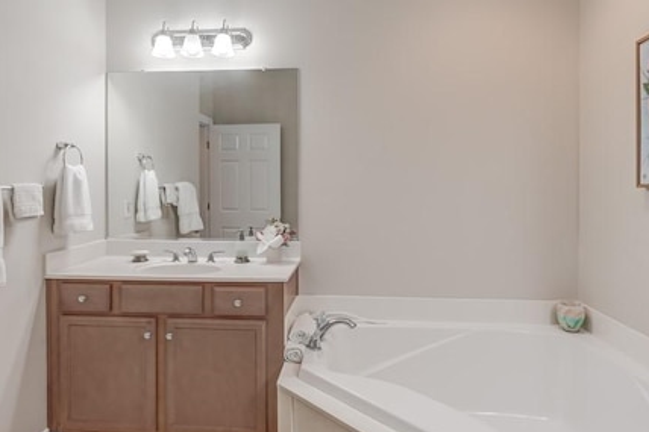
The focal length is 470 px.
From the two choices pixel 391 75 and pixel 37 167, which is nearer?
pixel 37 167

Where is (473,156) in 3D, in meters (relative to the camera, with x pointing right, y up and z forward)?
(0.82, 0.33, 2.57)

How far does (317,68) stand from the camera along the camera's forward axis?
2.60 m

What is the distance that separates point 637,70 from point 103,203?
279 centimetres

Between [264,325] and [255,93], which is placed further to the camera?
[255,93]

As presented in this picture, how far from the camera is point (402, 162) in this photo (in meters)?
2.60

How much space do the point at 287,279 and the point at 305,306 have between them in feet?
1.69

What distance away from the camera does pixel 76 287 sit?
226 cm

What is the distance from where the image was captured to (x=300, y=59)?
8.55ft

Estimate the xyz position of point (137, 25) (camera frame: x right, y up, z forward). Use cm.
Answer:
(-112, 114, 268)

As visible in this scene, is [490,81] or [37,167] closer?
[37,167]

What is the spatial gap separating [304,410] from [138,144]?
5.94 ft

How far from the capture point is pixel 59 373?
89.9 inches

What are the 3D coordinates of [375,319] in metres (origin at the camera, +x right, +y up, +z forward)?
(0.28, -0.57, 2.65)

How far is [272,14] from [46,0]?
1139 millimetres

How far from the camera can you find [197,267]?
102 inches

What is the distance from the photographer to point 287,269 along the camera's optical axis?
244cm

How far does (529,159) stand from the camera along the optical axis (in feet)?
8.36

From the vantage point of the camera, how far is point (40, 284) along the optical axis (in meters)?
2.21

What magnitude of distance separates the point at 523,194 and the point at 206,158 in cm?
179

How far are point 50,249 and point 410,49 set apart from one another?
2.15 m
